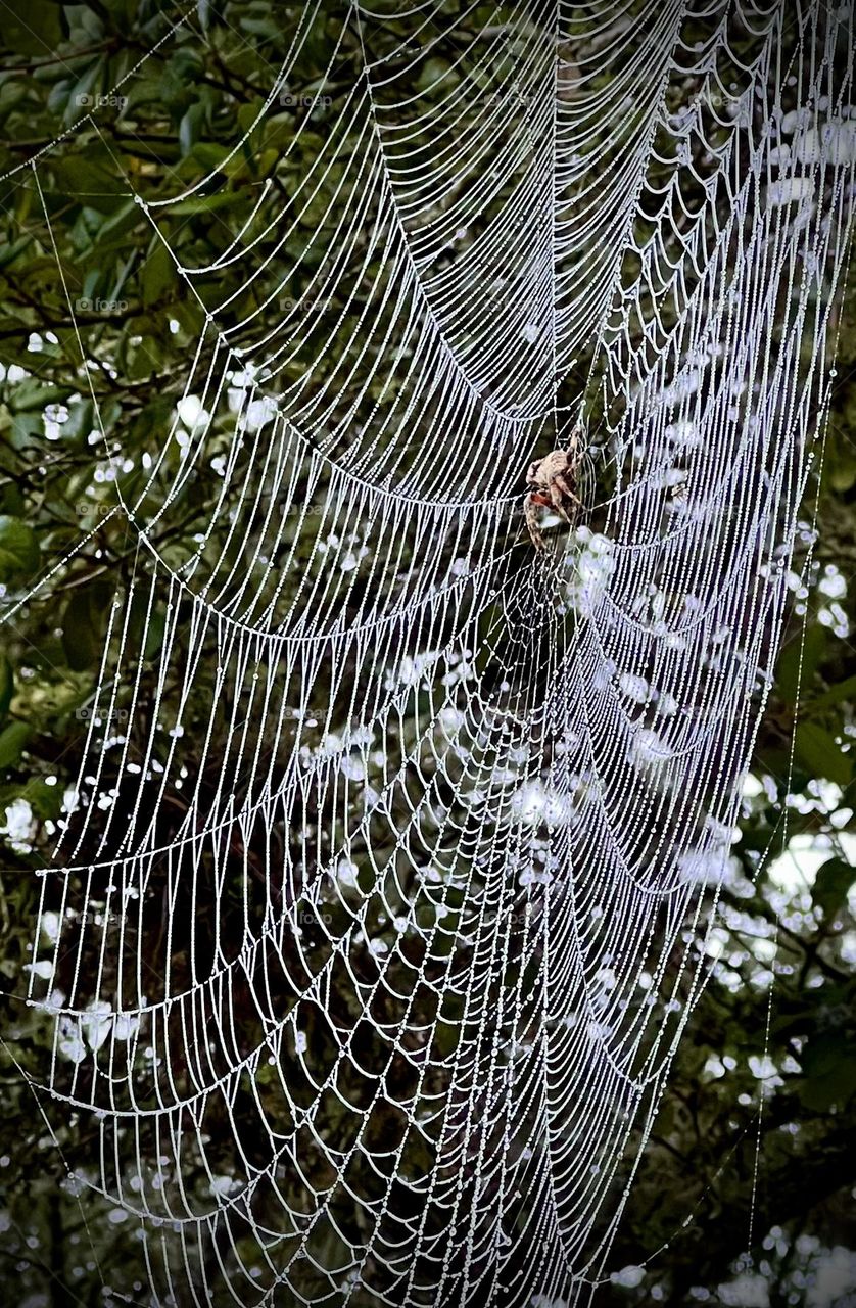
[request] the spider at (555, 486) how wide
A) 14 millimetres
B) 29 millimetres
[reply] A
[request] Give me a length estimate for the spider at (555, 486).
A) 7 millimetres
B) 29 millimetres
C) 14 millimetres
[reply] B
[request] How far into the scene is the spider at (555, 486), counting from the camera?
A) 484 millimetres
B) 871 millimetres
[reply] A
